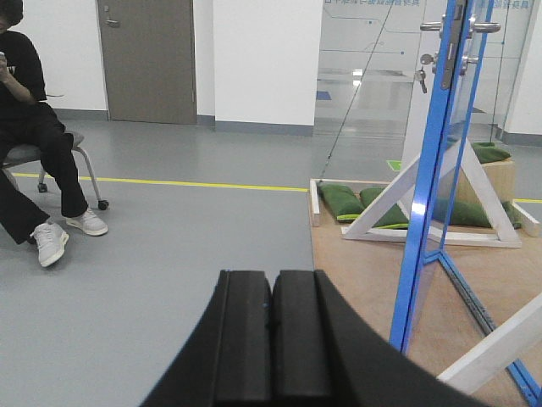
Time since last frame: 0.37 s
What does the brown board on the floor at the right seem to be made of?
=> It seems to be made of wood.
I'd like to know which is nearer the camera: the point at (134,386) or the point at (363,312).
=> The point at (134,386)
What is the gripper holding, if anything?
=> Nothing, it looks empty.
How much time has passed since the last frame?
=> 0.37 s
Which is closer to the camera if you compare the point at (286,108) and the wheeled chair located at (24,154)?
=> The wheeled chair located at (24,154)
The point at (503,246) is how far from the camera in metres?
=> 2.08 metres
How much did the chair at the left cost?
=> Can't tell from the photo.
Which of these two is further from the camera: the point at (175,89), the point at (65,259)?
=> The point at (175,89)
